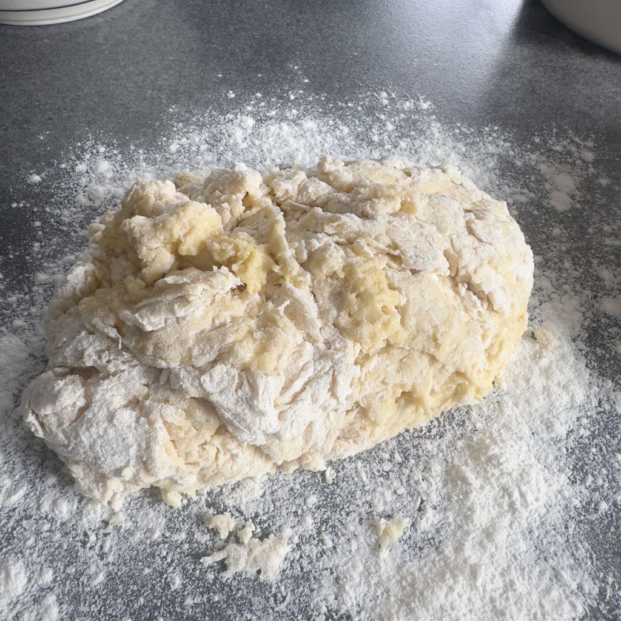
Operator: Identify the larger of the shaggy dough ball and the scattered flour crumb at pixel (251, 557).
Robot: The shaggy dough ball
